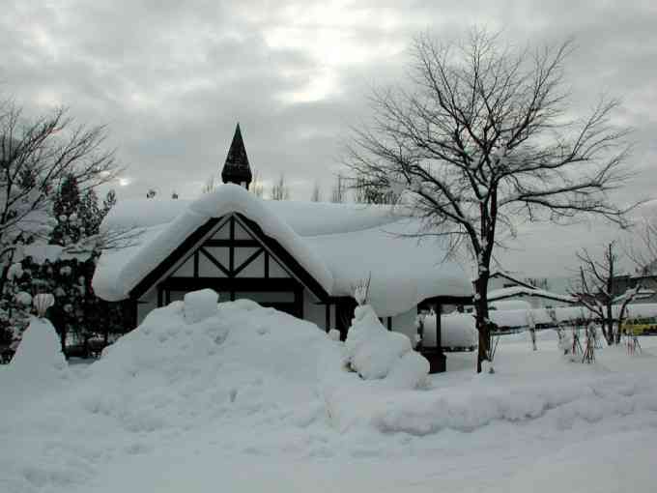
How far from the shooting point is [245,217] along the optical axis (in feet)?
43.5

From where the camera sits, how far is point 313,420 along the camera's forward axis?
6742 millimetres

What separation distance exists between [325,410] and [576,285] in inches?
786

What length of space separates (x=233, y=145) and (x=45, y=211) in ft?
32.1

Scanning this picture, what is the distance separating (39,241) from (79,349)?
1058 cm

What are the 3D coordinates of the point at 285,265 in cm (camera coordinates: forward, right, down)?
(1364, -121, 53)

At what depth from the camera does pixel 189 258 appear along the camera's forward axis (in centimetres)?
1387

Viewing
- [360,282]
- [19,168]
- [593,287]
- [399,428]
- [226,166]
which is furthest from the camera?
[593,287]

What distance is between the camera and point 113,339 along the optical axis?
2145cm

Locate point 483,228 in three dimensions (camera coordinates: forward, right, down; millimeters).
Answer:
(12453, 3992, -460)

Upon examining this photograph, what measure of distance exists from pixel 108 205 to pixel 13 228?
12833 mm

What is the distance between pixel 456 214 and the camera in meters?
12.4

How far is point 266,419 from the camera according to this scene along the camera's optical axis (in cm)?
698

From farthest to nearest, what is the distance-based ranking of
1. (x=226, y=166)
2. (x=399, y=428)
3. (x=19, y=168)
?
1. (x=226, y=166)
2. (x=19, y=168)
3. (x=399, y=428)

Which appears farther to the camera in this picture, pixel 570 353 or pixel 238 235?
pixel 238 235

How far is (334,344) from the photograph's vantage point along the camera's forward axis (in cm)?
960

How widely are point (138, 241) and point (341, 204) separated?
24.6 feet

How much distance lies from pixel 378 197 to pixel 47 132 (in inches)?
356

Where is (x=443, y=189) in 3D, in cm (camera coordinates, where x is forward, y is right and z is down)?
(1231, 294, -144)

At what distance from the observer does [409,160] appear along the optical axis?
12.6 meters

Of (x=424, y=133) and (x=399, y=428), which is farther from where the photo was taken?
(x=424, y=133)

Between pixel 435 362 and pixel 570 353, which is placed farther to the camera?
pixel 435 362

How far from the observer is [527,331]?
31.7m
